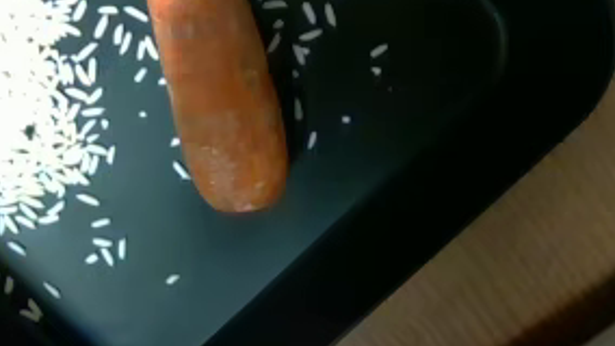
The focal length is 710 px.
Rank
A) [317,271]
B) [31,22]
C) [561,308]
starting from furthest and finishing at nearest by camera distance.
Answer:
[561,308], [317,271], [31,22]

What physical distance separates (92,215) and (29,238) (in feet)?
0.066

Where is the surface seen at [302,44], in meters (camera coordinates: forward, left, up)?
(0.204, 0.002, 0.037)

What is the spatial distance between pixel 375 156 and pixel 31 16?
107 millimetres

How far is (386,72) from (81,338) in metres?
0.122

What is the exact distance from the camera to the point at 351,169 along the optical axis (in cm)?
21.4

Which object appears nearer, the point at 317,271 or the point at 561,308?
the point at 317,271

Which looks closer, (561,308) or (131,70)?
(131,70)

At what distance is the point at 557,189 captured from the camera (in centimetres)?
23.0

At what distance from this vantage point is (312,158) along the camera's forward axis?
0.693 feet

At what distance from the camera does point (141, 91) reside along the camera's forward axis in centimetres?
19.9

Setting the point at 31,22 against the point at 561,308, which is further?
the point at 561,308

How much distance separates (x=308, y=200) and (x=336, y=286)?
2.9 centimetres

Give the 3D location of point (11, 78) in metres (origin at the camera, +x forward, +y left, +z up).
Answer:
(0.191, 0.084, 0.027)

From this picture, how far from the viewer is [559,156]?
22.8 cm

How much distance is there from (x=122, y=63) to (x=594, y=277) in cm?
16.4

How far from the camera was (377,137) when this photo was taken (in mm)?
213

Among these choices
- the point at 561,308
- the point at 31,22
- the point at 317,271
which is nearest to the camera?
the point at 31,22

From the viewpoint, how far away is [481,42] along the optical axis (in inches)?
8.39

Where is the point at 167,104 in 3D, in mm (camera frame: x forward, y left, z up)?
(200, 41, 20)

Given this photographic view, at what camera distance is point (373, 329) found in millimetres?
228

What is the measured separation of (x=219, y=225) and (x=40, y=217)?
0.175 ft

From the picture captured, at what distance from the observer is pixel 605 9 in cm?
17.6
